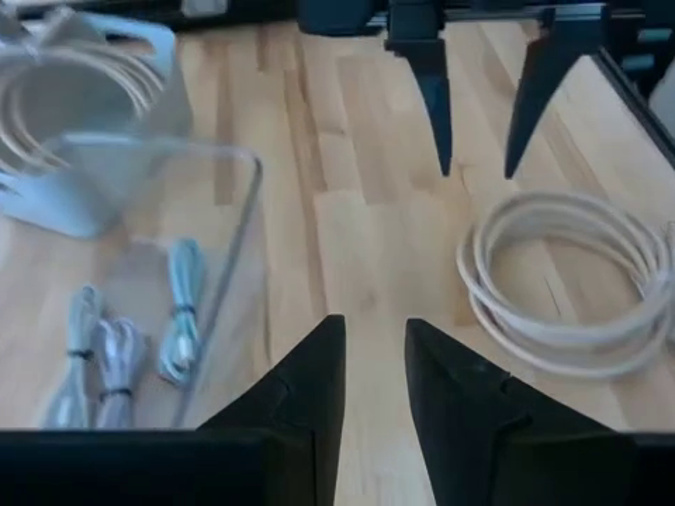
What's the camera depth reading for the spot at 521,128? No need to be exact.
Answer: 9 inches
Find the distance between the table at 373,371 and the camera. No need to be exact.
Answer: 12 inches
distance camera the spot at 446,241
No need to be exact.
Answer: 15 inches
